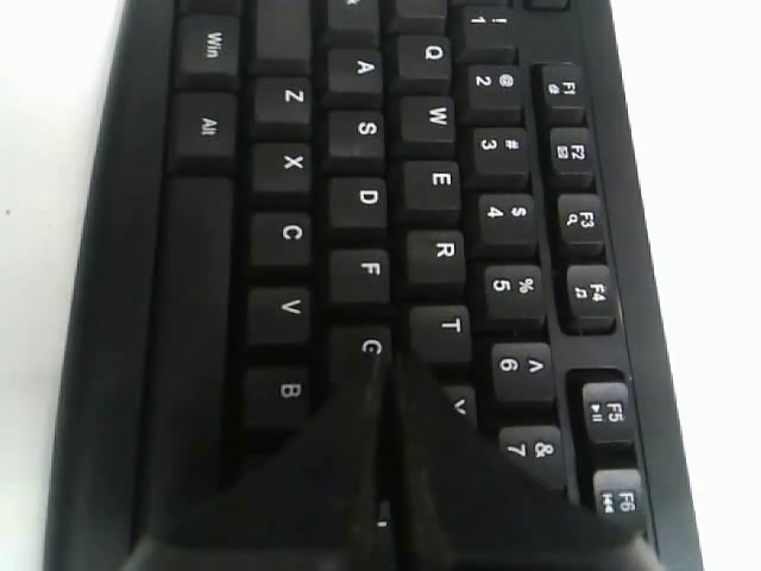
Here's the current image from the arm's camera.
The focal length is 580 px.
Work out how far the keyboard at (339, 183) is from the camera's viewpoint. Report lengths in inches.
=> 5.8 in
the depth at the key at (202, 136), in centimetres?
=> 14.9 cm
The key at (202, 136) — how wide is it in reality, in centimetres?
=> 1.7 cm
